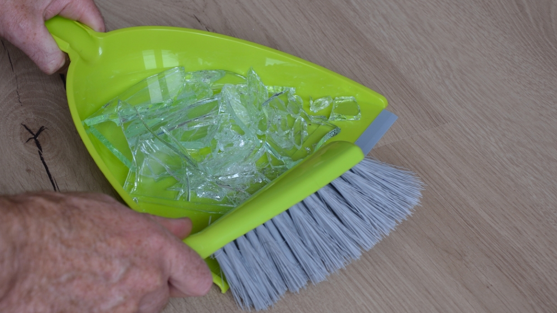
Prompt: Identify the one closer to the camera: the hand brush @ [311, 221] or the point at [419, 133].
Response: the hand brush @ [311, 221]

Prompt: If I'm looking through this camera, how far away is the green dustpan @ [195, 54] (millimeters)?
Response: 637 mm

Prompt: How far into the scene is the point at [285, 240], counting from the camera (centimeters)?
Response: 56.8 cm

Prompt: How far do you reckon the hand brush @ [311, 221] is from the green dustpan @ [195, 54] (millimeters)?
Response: 175 mm

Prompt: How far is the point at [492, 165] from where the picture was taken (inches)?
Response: 25.3 in

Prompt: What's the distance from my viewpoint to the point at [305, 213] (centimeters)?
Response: 56.8 cm

